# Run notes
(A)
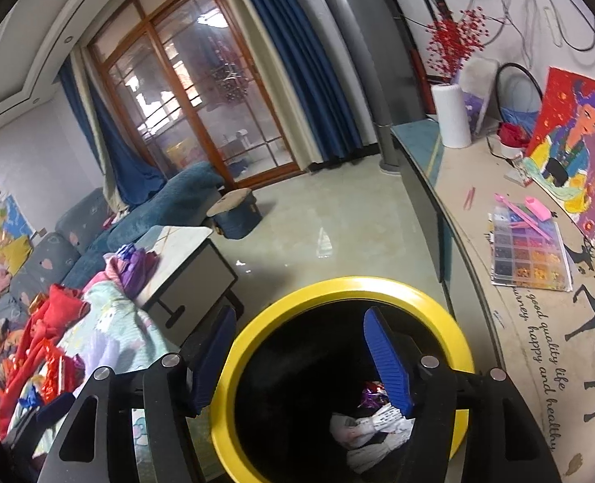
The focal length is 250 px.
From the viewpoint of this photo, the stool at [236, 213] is 61.7 inches away.
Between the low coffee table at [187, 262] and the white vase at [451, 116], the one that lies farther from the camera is the low coffee table.
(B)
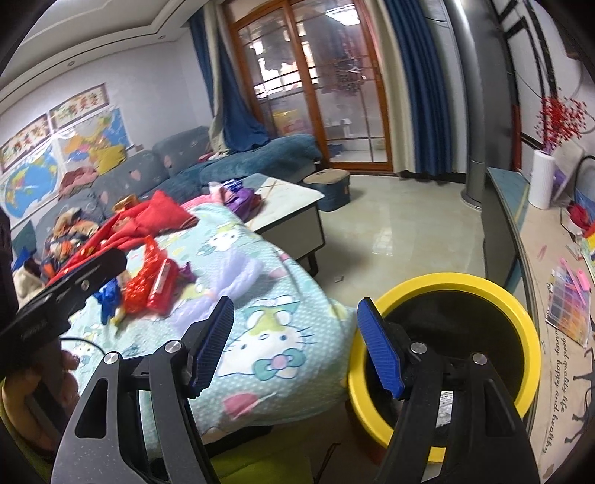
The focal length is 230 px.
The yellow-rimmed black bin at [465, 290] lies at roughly 10.7 inches from the camera.
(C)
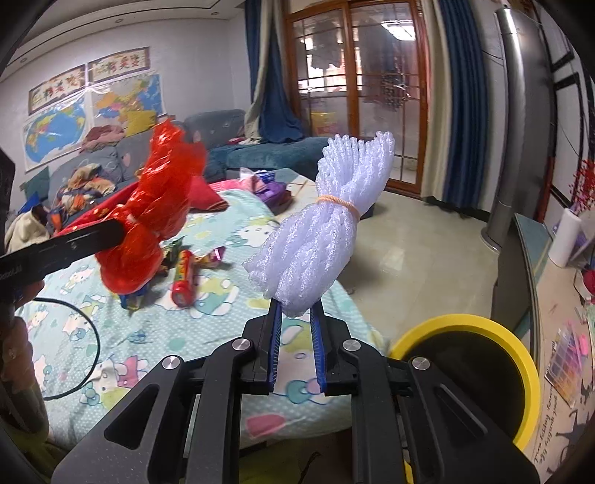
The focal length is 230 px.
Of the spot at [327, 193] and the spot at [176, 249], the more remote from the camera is the spot at [176, 249].
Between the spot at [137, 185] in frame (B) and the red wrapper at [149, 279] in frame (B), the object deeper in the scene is the spot at [137, 185] in frame (B).
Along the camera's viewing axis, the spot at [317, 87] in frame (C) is 87.0 inches out.
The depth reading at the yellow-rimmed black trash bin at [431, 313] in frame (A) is 8.6 inches.
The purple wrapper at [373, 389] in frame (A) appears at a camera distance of 14.8 inches.
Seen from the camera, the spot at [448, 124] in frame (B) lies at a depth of 51.5 inches.
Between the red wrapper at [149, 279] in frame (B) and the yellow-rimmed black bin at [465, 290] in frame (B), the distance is 19.7 inches.
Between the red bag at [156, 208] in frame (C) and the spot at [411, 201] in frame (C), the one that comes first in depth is the red bag at [156, 208] in frame (C).
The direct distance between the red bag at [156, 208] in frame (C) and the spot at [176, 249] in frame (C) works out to 11.5 inches.
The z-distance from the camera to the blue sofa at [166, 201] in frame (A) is 66.7 inches.
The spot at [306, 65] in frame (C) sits 83.7 inches from the camera.
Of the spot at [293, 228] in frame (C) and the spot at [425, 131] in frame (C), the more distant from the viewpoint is the spot at [425, 131] in frame (C).
